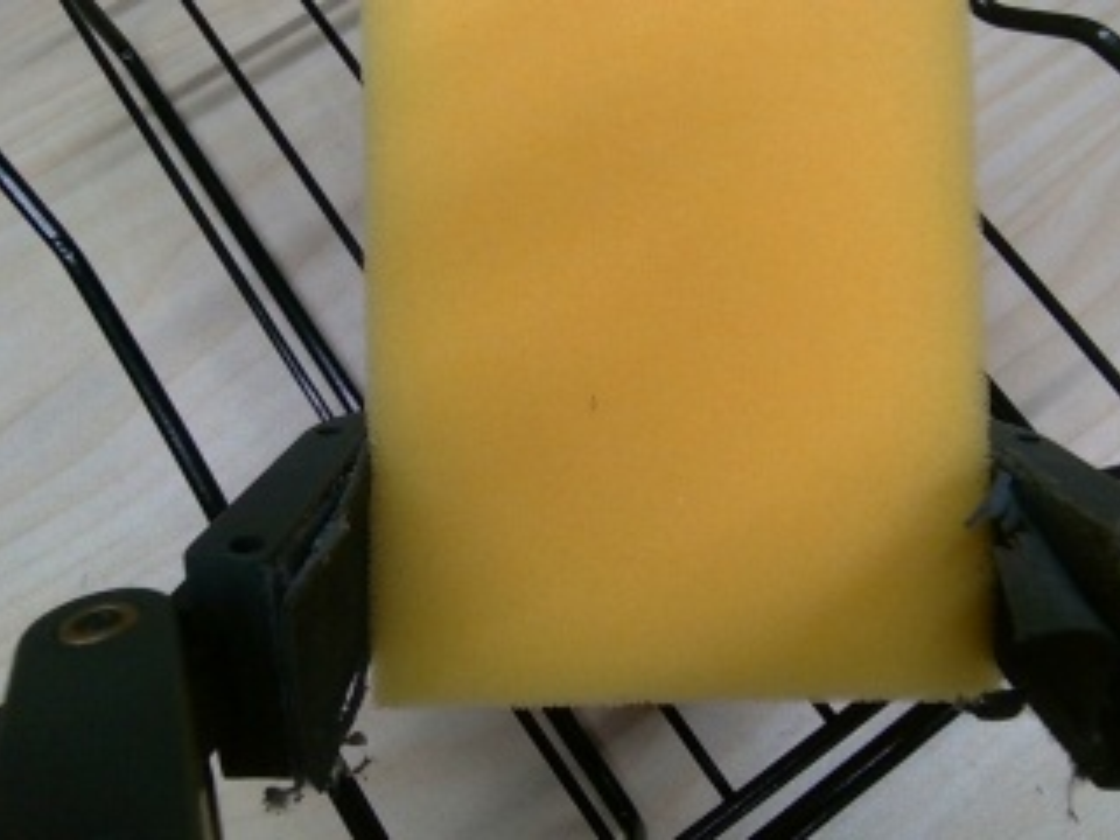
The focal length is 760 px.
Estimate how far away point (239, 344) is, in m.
0.154
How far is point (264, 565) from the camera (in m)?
0.064
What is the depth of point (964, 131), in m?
0.085
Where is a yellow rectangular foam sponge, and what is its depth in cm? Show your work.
Position in the image: (677, 404)
Endpoints: (367, 354), (976, 341)
Apparent size = sqrt((976 - 367)^2 + (354 - 341)^2) = 609 px
Actual size ≈ 6.9 cm
Distance from the camera = focal length * actual size / apparent size = 760 * 6.9 / 609 = 8.6 cm
